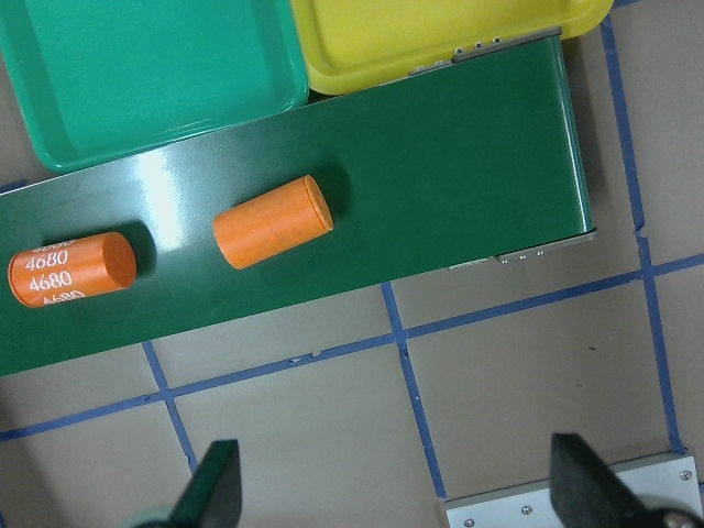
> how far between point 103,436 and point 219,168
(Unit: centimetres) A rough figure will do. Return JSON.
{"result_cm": 33}
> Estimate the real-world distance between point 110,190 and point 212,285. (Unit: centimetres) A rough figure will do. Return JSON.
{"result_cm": 11}
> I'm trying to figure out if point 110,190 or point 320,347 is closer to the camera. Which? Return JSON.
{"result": "point 110,190"}
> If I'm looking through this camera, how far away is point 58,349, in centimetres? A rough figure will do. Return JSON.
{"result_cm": 44}
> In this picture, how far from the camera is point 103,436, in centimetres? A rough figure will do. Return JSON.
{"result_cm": 54}
